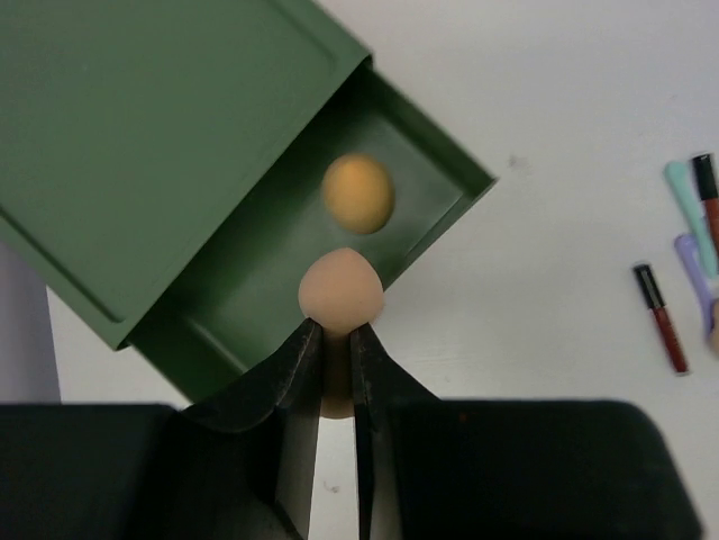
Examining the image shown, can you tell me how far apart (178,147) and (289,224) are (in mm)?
82

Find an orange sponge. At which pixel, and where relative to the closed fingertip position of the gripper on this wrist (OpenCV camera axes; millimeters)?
[358, 194], offset (7, -59, 72)

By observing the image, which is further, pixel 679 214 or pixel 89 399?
pixel 89 399

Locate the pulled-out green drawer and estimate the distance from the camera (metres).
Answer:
(247, 304), 0.274 metres

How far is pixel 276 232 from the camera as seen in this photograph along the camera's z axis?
0.879 feet

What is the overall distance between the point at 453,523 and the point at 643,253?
433 mm

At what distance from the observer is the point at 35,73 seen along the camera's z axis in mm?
209

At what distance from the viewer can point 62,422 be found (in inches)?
1.29

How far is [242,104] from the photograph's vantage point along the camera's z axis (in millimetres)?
197

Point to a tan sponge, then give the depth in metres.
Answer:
(340, 291), 0.138 metres

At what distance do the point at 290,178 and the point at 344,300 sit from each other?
0.147 m

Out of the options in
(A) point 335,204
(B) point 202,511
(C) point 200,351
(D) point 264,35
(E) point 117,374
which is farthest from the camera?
(E) point 117,374

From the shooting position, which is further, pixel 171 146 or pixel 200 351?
pixel 200 351

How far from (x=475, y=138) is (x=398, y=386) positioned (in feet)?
1.156

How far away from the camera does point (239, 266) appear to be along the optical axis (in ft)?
0.895

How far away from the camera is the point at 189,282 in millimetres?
276

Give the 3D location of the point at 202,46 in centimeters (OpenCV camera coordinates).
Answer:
(-6.9, -10.5, 19.8)

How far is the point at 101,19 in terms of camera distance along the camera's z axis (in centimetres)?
20.3

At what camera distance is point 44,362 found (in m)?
0.463

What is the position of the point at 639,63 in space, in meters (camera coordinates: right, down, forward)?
(0.244, -0.183, 0.372)
